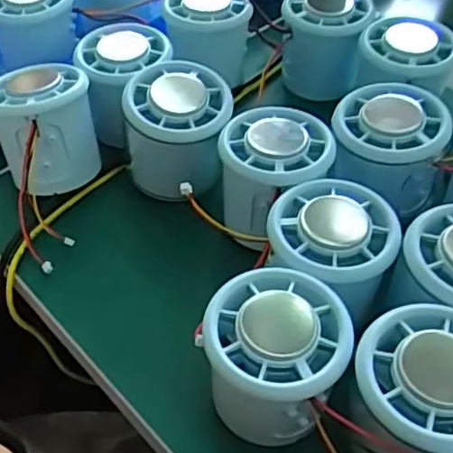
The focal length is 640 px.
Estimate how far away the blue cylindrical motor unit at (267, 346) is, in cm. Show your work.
Endpoints: (276, 267), (276, 446)
Real size ~ 7.3 cm
Size in the image = 446 - 267 = 179 px
Distance = focal length * real size / size in the image = 640 * 7.3 / 179 = 26.1 cm
